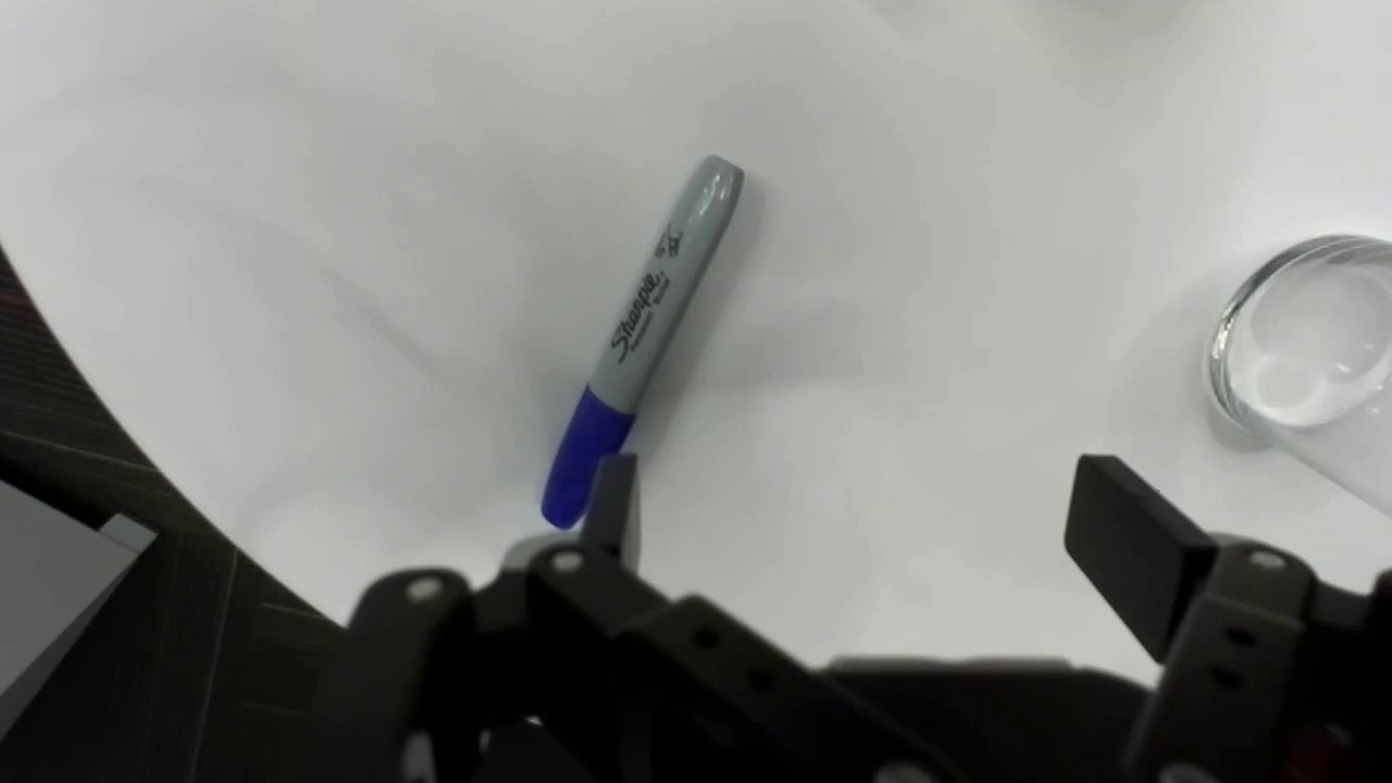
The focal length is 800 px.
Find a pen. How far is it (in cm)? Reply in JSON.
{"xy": [662, 294], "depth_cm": 26.4}
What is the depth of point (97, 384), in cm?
27.0
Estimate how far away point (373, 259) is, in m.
0.262
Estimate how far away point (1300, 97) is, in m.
0.266
